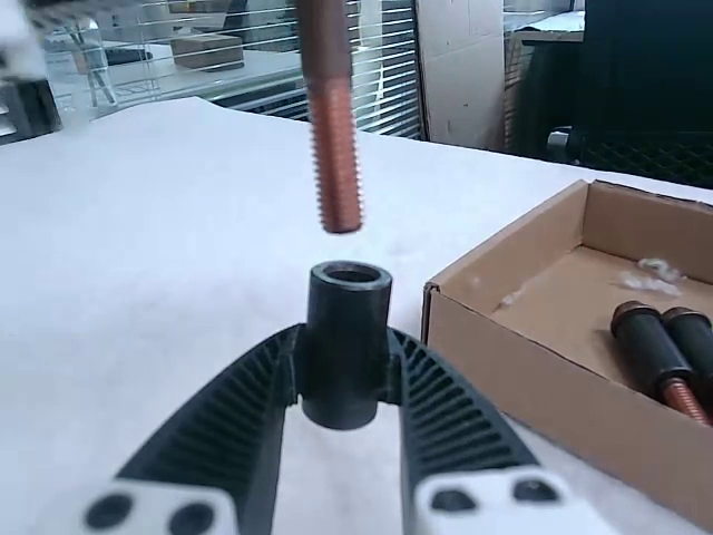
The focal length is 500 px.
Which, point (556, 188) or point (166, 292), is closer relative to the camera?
point (166, 292)

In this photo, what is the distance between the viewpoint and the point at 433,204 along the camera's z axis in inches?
14.90

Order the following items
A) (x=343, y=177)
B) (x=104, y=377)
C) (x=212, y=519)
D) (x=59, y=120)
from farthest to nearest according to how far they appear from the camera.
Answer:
(x=59, y=120)
(x=104, y=377)
(x=343, y=177)
(x=212, y=519)

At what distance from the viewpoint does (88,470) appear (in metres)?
0.182

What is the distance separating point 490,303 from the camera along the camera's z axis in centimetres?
23.7

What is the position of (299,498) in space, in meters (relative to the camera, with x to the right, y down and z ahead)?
(-0.023, 0.078, 0.170)

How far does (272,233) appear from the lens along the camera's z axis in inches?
13.73

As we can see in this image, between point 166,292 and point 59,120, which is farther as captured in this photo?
point 59,120

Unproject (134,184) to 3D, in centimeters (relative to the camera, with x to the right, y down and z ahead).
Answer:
(-20.6, -7.4, 44.7)

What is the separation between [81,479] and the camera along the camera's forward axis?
0.589 ft

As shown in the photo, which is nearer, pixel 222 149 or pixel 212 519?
pixel 212 519

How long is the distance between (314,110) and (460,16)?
110.0 cm

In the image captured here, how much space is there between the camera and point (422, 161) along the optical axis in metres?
0.465

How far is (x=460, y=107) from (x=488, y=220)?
2.834 feet

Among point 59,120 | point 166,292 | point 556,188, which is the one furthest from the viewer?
point 59,120

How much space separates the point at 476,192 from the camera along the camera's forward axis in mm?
394

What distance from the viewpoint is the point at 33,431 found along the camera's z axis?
0.200 m

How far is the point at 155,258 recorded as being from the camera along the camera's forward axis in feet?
1.062

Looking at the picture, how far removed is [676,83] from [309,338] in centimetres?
68.4

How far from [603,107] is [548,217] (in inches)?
20.81

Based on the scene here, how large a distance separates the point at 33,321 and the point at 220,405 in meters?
0.224

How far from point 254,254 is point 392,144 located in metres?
0.246

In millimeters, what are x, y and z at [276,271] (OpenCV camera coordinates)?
(-54, 2, 303)
